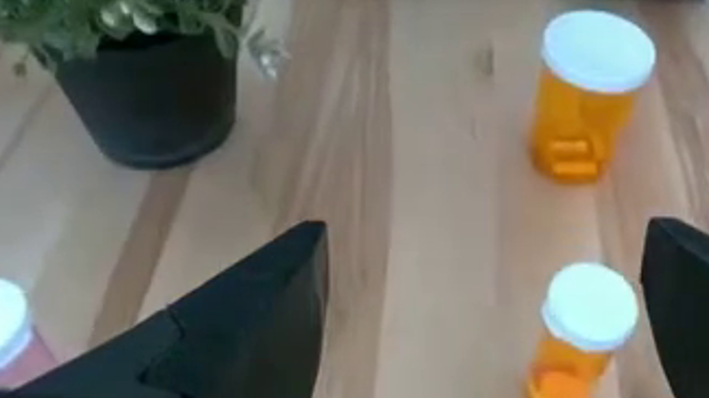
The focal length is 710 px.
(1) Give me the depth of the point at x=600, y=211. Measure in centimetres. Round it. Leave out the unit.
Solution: 30
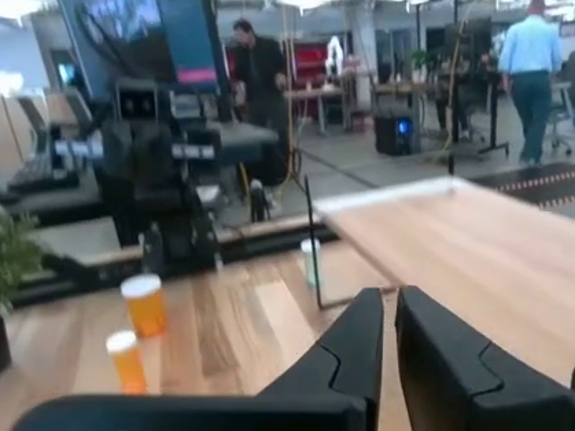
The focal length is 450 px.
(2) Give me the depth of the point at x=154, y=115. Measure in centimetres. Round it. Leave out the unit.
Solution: 58
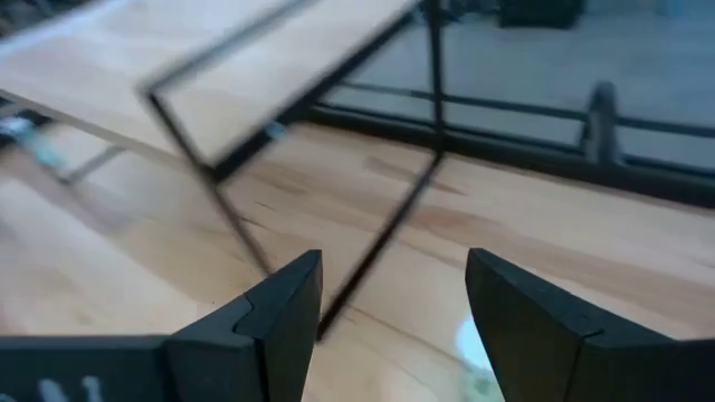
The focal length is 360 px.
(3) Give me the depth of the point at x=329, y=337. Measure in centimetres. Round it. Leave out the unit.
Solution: 24
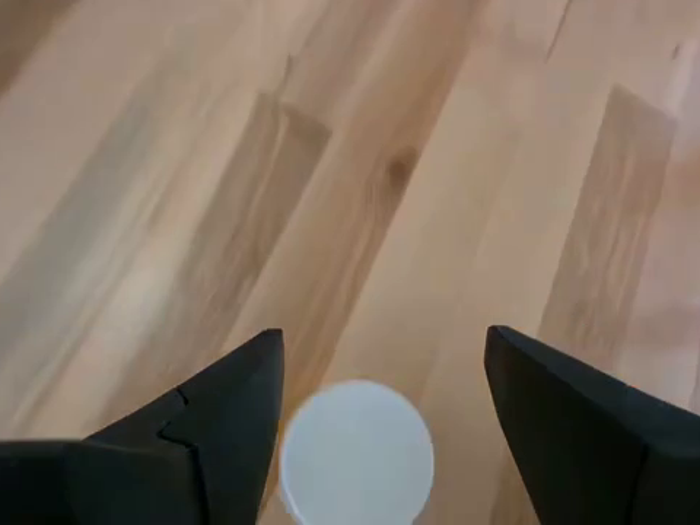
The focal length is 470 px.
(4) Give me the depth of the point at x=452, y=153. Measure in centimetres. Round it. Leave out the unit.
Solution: 24
